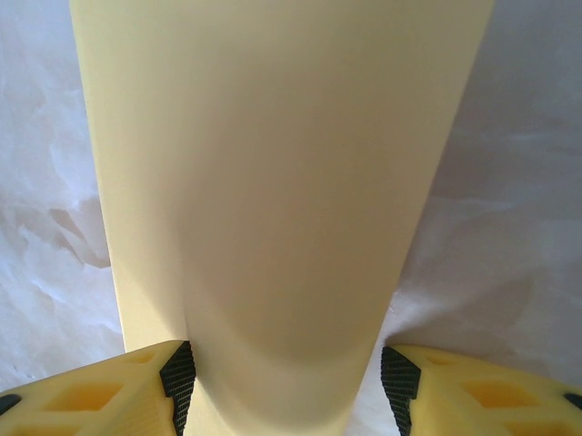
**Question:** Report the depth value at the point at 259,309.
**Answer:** around 9.5 cm

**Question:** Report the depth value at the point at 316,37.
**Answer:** around 6.4 cm

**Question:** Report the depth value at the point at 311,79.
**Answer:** around 6.8 cm

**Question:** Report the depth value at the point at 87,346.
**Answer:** around 14.8 cm

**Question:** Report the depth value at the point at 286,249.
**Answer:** around 8.5 cm

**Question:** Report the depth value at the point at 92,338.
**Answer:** around 14.3 cm

